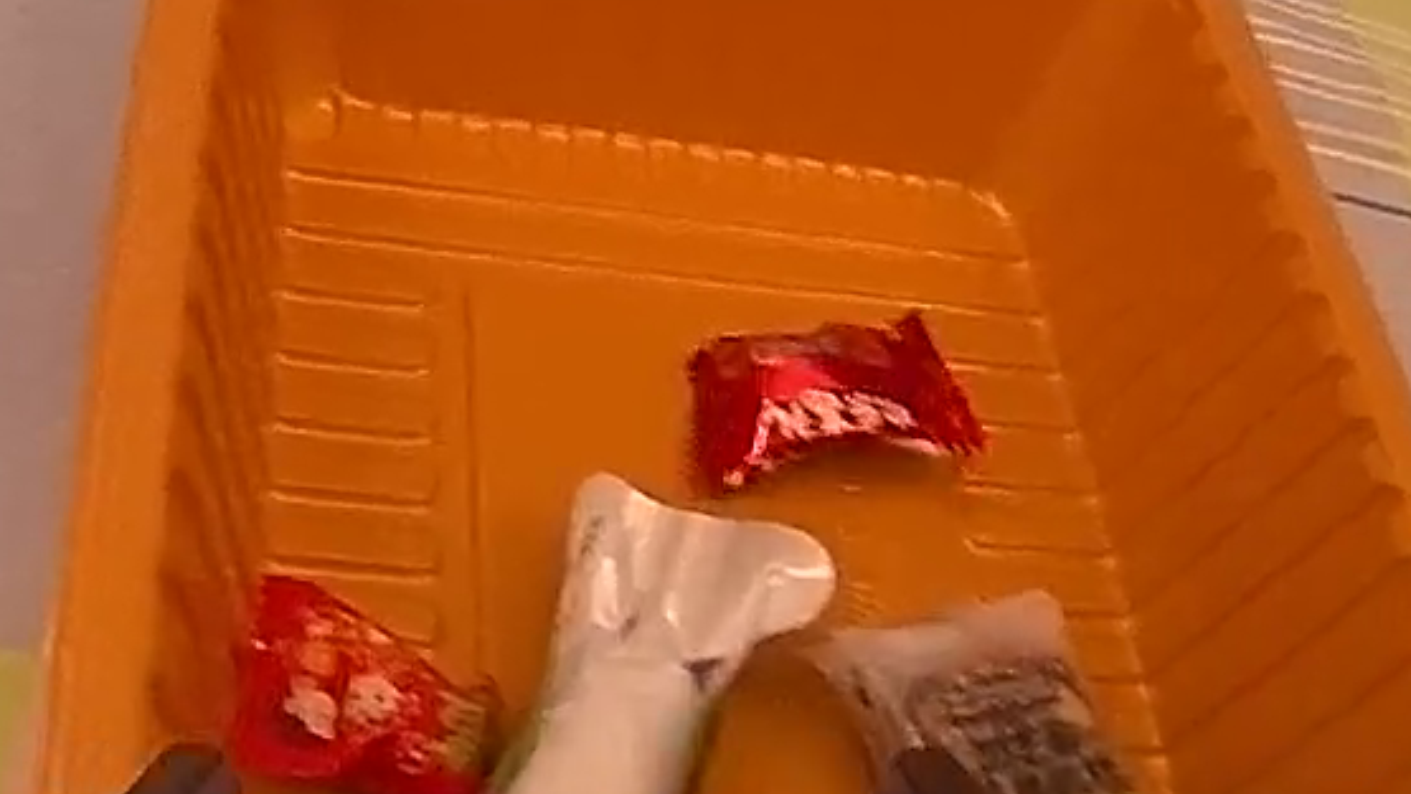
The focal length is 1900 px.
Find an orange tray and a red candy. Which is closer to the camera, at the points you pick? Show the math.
Orange tray: at (511, 100), depth: about 38.5 cm
Red candy: at (765, 399), depth: about 33.4 cm
Comparison: 33.4 < 38.5
Answer: red candy
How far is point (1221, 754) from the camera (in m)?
0.307
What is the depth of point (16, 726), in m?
0.277
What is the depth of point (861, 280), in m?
0.381
